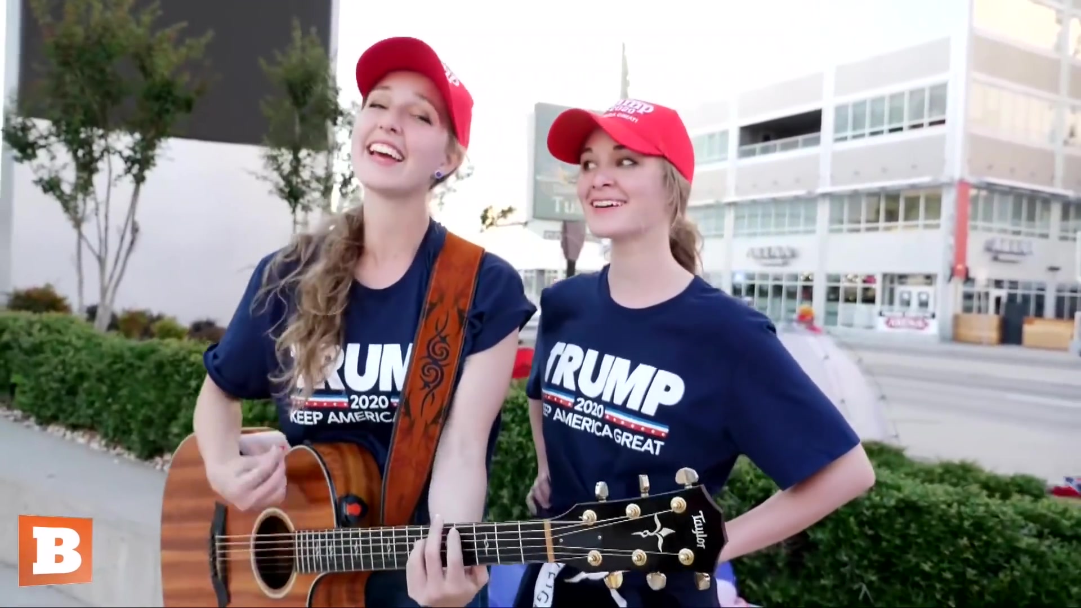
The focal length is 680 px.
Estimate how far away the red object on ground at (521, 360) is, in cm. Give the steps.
Edges: (526, 346), (520, 379)
Real size ~ 13.1 cm
Size in the image = sqrt((526 - 520)**2 + (379 - 346)**2) = 34 px
Depth = focal length * real size / size in the image = 680 * 13.1 / 34 = 262.0 cm
